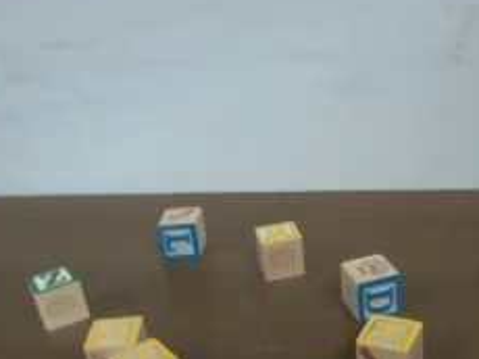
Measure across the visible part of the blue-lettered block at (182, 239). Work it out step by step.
Actual span ≈ 4.2 cm
Edge pixels: (182, 207), (182, 259)
Span in the image = 259 - 207 = 52 px
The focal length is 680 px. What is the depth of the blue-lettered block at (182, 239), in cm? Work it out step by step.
Depth = focal length * actual span / span in the image = 680 * 4.2 / 52 = 54.9 cm
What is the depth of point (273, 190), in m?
0.66
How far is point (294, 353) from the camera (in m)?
0.42
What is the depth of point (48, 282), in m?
0.47
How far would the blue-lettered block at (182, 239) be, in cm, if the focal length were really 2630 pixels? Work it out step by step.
Depth = focal length * actual span / span in the image = 2630 * 4.2 / 52 = 212.4 cm
